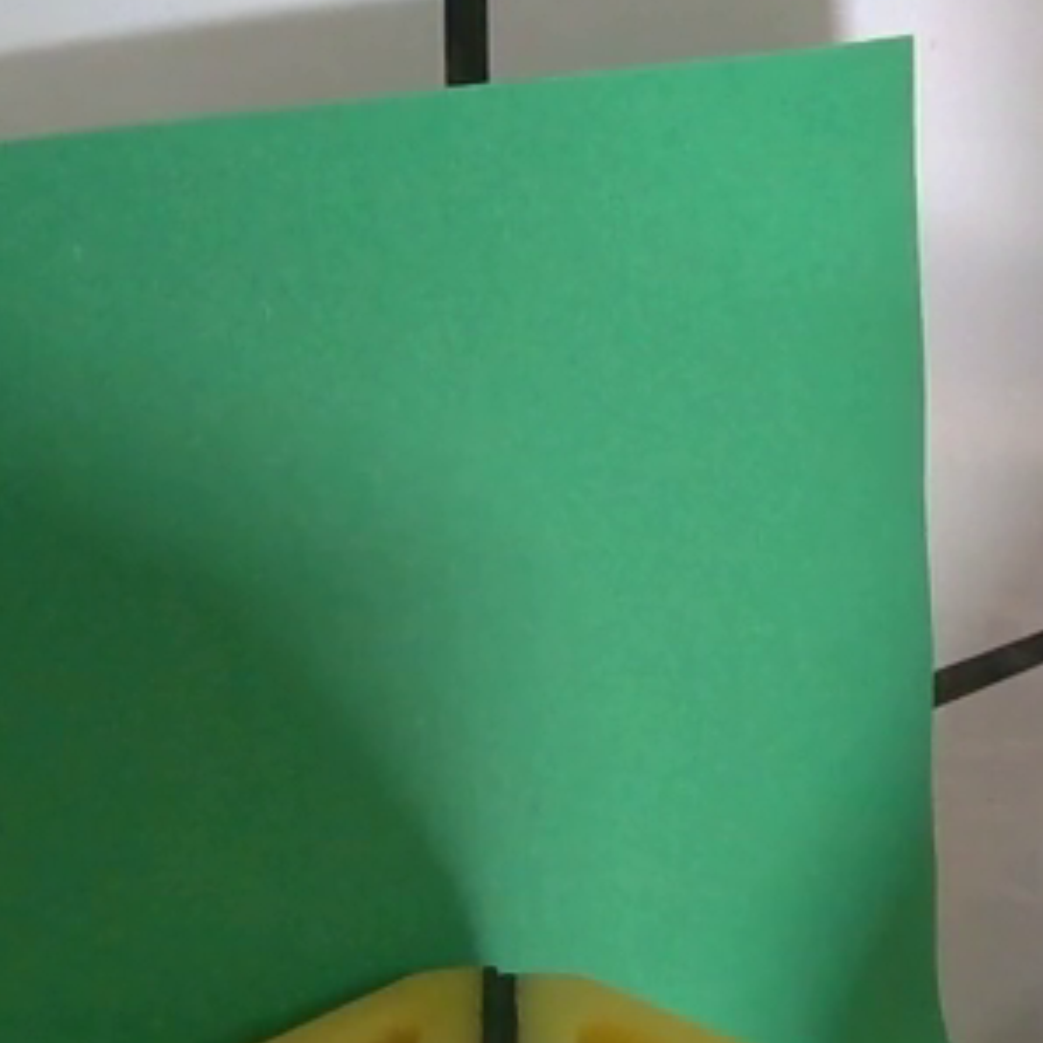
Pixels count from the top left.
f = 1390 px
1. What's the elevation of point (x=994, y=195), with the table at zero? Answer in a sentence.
Its height is 0.0cm.
